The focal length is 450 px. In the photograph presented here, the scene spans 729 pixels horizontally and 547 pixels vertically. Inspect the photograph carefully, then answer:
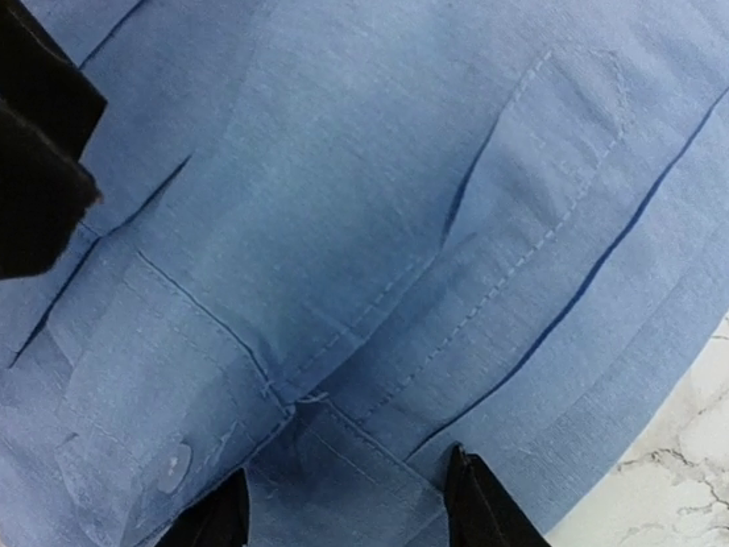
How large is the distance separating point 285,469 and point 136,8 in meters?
0.13

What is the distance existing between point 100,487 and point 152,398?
0.04 m

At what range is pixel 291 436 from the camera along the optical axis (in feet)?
0.34

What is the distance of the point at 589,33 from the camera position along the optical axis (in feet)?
0.30

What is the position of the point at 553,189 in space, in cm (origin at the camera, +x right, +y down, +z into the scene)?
(4.3, -1.9, 9.7)

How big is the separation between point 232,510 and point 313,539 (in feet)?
0.10

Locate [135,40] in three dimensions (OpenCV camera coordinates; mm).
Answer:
(-62, -64, 101)

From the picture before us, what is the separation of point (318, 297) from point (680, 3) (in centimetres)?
12.7

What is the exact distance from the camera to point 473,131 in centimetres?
9.5

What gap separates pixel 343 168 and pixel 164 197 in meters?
0.05

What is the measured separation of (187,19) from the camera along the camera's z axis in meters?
0.10

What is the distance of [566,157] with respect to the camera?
0.313ft

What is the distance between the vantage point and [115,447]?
104 millimetres

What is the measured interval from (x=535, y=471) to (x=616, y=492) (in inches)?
1.29

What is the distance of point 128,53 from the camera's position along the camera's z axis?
0.334ft

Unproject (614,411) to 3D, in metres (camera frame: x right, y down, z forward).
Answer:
(0.064, 0.035, 0.100)

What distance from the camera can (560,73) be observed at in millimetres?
92

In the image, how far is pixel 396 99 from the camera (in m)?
0.10
